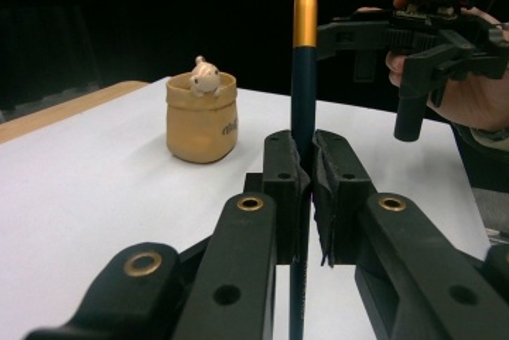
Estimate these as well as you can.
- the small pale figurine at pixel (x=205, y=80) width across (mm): 25
